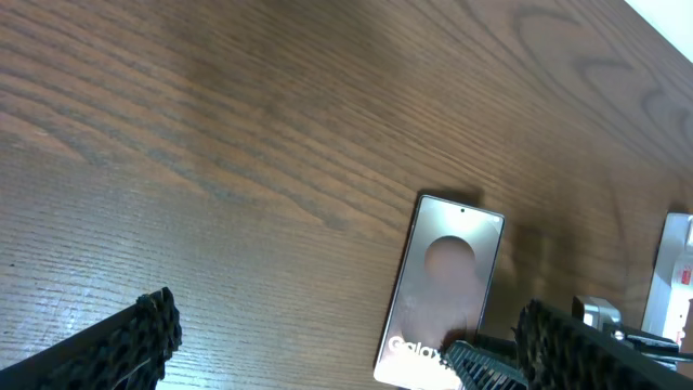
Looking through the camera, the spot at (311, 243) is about 27.2 centimetres away.
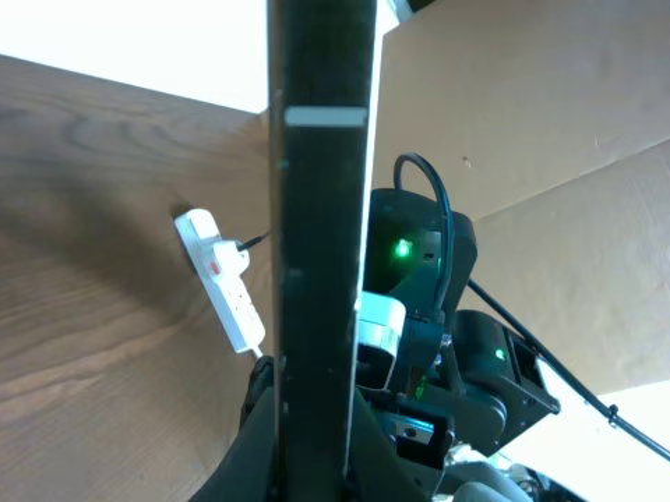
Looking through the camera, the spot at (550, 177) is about 85.8 centimetres away.
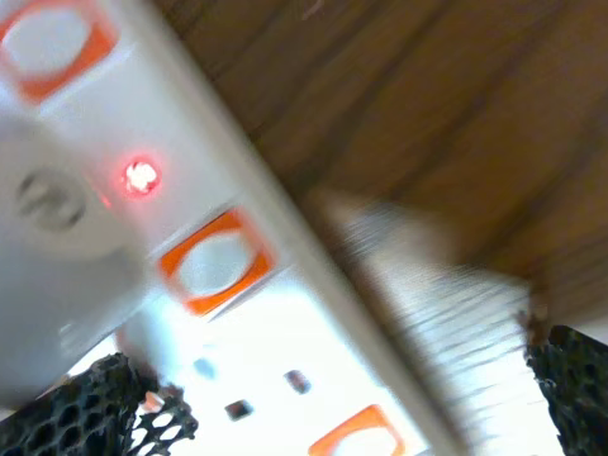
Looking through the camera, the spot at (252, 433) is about 9.4 centimetres away.
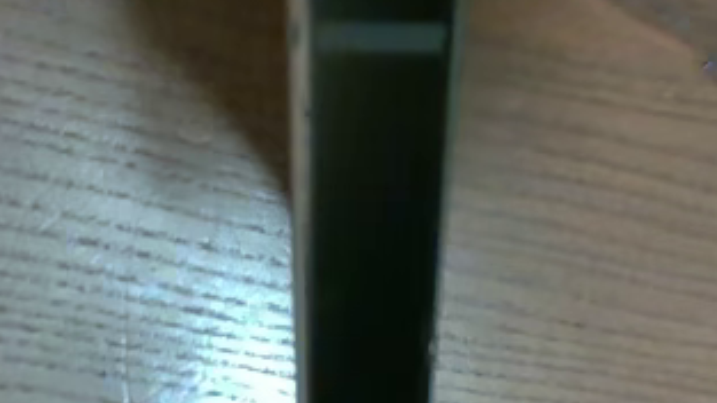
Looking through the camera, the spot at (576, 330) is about 13.4 centimetres away.
